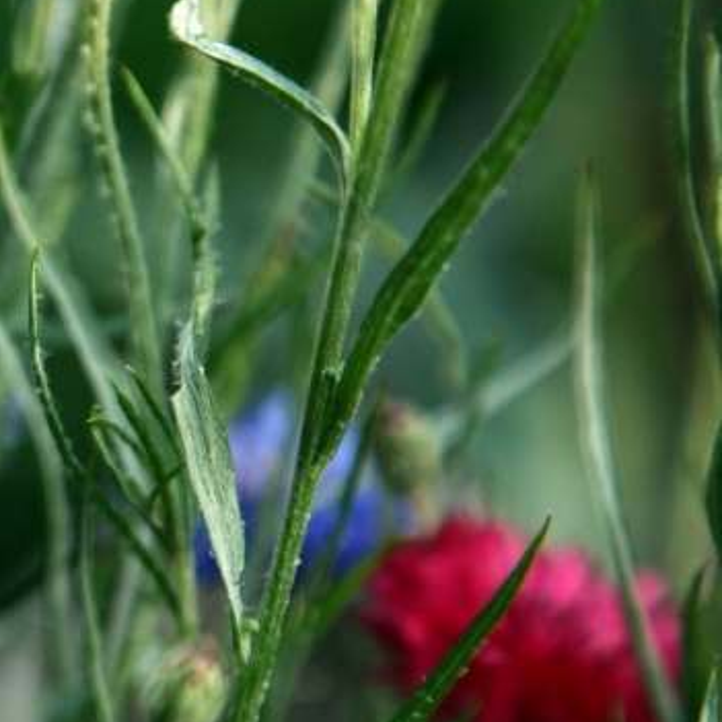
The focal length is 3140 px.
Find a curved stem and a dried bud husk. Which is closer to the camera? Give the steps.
Curved stem: at (107, 122), depth ≈ 36.8 cm
Dried bud husk: at (406, 449), depth ≈ 44.4 cm
Comparison: 36.8 < 44.4
Answer: curved stem
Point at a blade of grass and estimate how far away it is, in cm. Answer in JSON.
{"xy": [607, 472], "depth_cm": 40.8}
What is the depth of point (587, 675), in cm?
43.4
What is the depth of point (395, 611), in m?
0.439
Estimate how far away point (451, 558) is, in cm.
44.1
